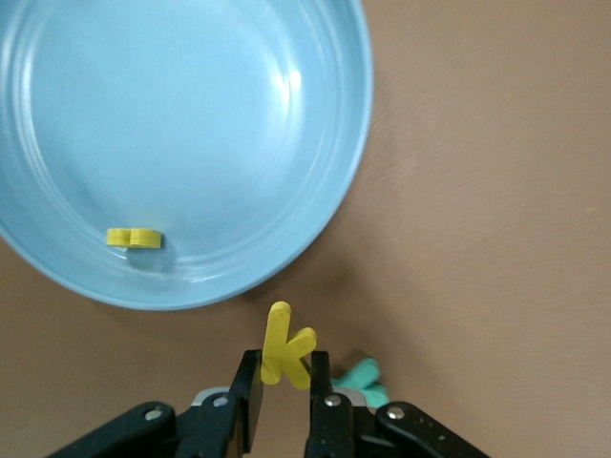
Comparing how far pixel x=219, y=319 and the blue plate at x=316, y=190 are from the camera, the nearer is the blue plate at x=316, y=190.
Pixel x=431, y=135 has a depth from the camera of 17 cm.
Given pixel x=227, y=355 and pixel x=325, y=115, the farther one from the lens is pixel x=227, y=355.
